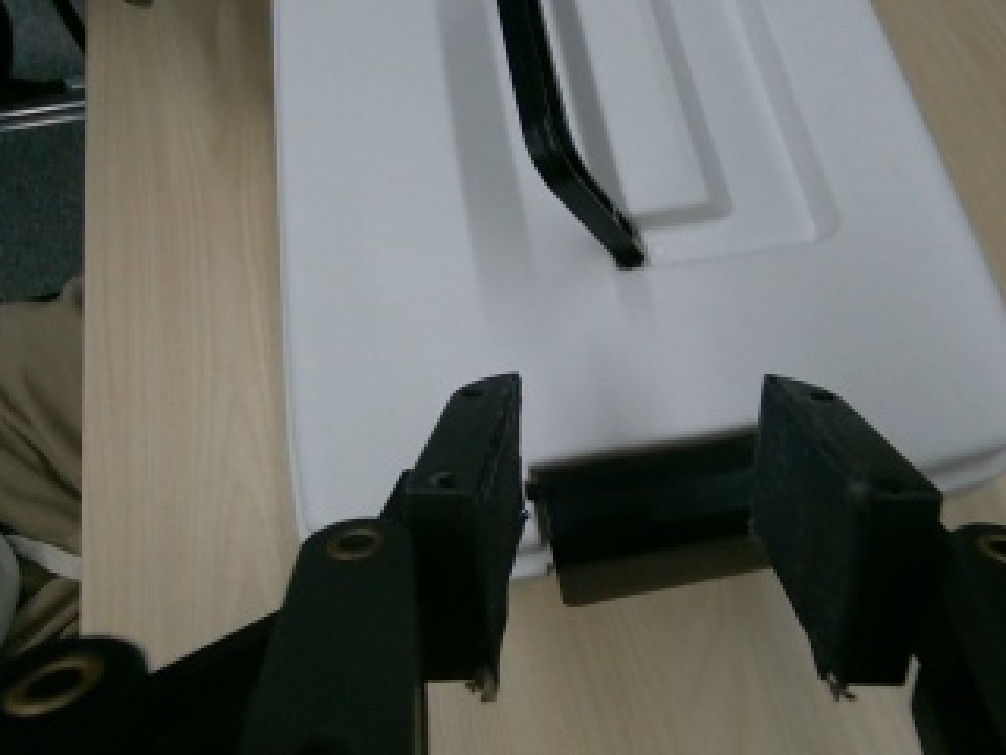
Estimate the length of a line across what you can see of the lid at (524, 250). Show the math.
Physical size ≈ 17.6 cm
Edges: (281, 267), (968, 221)
Size in the image = √((968 - 281)² + (267 - 221)²) = 689 px
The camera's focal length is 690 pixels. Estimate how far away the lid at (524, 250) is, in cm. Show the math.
Distance from the camera = focal length × physical size / size in the image = 690 × 17.6 / 689 = 17.6 cm
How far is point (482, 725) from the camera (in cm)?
26.7
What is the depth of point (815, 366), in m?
0.159
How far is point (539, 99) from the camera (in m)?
0.140
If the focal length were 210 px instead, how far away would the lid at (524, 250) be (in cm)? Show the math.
Distance from the camera = focal length × physical size / size in the image = 210 × 17.6 / 689 = 5.4 cm
